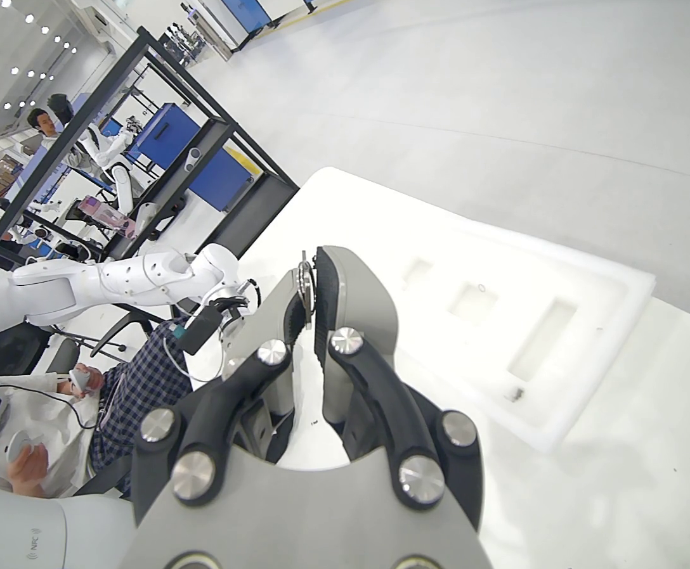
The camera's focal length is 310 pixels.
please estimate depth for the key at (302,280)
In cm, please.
Its depth is about 11.3 centimetres.
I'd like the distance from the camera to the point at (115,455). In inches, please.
28.3 inches or so.
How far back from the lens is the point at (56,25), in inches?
Close to 153.6 inches.
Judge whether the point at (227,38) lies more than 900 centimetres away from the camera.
No.
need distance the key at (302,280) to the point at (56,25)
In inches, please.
The distance is about 288.1 inches.
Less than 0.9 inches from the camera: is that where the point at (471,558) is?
No.
